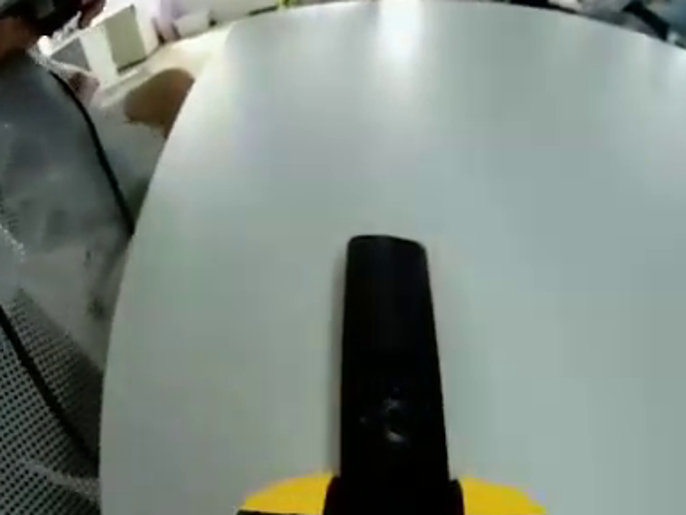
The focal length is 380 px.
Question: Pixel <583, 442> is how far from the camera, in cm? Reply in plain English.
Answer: The photo places pixel <583, 442> at a depth of 11.4 centimetres.

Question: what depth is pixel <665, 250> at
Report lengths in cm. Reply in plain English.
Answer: Pixel <665, 250> lies at roughly 17.0 centimetres from the camera.

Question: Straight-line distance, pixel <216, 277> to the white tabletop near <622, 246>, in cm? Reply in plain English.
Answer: Pixel <216, 277> and the white tabletop near <622, 246> sit about 22.7 centimetres from each other.

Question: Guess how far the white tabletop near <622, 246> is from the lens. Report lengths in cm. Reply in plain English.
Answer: Seen from the camera, the white tabletop near <622, 246> lies at a depth of 17.5 centimetres.

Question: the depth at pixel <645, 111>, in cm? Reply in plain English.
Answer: The z-distance from the camera to pixel <645, 111> is 28.9 centimetres.

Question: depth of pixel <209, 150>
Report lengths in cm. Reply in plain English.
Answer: In camera coordinates, pixel <209, 150> has a depth of 26.6 centimetres.

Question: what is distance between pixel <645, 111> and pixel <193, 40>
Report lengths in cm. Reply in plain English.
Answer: Between pixel <645, 111> and pixel <193, 40>, the distance is 417.6 centimetres.

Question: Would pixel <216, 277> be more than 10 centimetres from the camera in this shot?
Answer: Yes.

